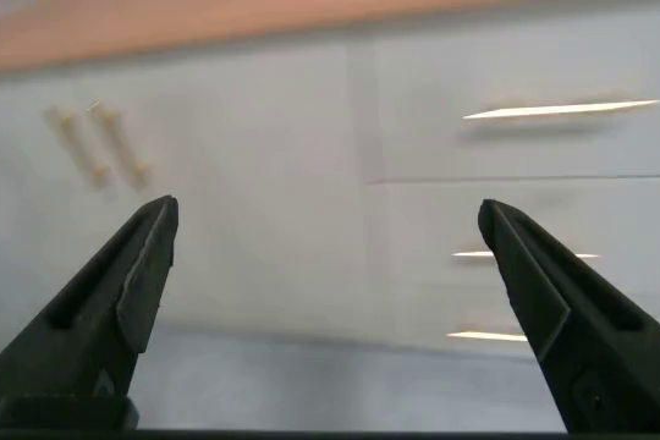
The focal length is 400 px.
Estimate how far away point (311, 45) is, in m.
0.459
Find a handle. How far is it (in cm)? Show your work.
Position in the image: (61, 120)
Edges: (53, 107), (103, 182)
Size in the image = √((103 - 53)² + (182 - 107)²) = 90 px
Real size ≈ 13.9 cm
Distance from the camera = focal length · real size / size in the image = 400 · 13.9 / 90 = 61.8 cm
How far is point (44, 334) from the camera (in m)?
0.074
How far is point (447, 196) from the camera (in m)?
0.568
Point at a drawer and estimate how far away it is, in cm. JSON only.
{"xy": [466, 65], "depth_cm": 44.2}
